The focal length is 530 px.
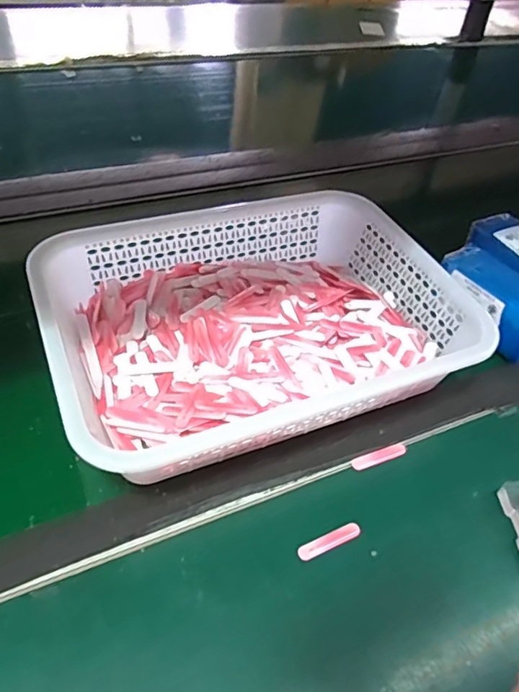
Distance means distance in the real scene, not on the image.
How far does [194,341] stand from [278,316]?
0.281 feet

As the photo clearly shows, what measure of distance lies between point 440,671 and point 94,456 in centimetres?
26.2

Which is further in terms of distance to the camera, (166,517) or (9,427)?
(9,427)

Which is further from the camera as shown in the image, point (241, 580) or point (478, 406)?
point (478, 406)

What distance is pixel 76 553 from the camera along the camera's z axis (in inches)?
14.34

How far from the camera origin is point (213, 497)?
39.8cm

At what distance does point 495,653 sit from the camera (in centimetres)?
34.7

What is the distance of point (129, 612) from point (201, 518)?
0.08 metres

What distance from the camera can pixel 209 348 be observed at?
48.3 cm

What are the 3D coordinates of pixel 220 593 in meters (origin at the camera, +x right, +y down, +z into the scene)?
(-0.026, 0.167, 0.356)

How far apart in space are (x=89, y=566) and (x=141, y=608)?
47 mm

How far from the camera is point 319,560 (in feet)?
1.24

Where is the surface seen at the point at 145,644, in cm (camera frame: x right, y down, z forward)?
(-7.2, 18.7, 33.1)

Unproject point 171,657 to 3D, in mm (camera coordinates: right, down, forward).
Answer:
(-55, 194, 329)

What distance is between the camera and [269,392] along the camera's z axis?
45.6 centimetres

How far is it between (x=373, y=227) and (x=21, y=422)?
39.7 cm

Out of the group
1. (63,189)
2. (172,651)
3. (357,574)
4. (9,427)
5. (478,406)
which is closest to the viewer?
(172,651)

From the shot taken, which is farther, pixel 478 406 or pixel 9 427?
pixel 478 406

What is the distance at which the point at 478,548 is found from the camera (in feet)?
1.32

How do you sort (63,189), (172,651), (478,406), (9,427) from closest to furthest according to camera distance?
(172,651) → (9,427) → (478,406) → (63,189)

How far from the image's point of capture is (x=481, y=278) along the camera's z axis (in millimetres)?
545

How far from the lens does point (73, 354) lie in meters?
0.46

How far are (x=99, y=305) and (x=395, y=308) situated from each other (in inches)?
11.74
